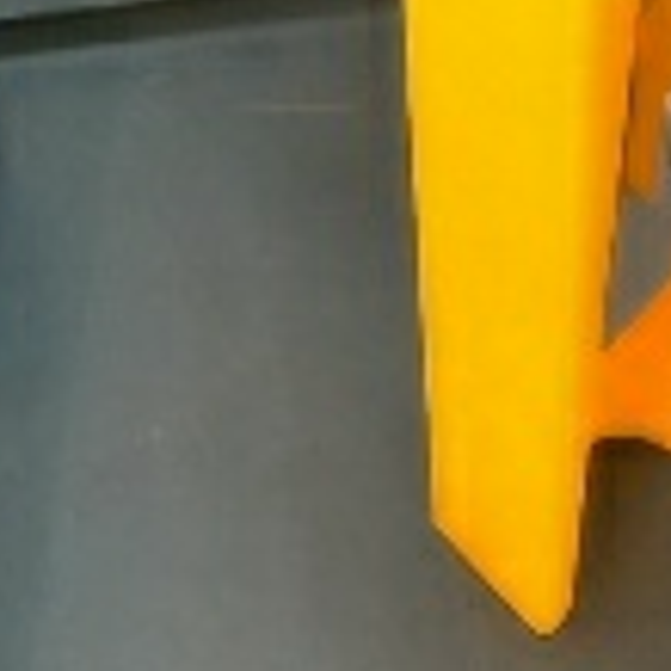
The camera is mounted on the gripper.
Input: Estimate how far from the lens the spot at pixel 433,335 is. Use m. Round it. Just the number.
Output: 0.15
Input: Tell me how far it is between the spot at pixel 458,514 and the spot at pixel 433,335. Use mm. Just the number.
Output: 30
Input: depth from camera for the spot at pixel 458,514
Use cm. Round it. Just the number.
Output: 17
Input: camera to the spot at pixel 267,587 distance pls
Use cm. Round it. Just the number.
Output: 18
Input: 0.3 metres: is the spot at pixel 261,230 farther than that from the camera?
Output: No
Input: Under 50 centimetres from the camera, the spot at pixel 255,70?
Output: Yes
